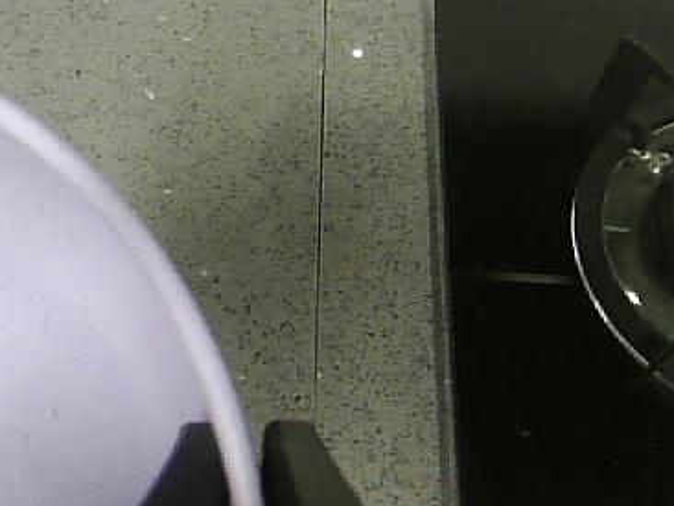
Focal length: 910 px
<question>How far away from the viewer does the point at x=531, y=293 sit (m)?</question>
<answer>0.431</answer>
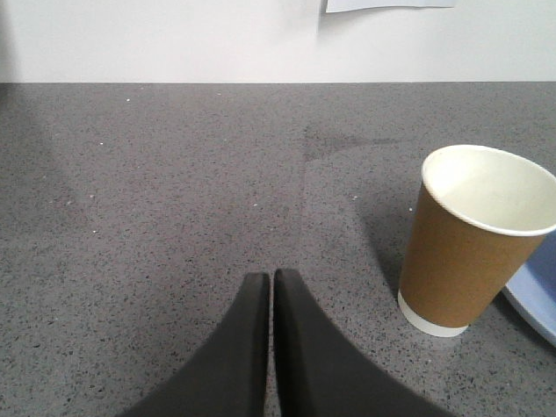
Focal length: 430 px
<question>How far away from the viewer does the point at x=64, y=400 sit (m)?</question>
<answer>0.290</answer>
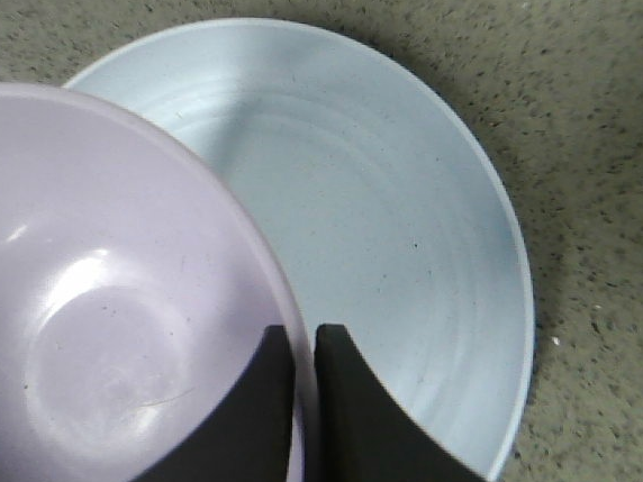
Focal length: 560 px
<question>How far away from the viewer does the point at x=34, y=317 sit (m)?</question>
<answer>0.159</answer>
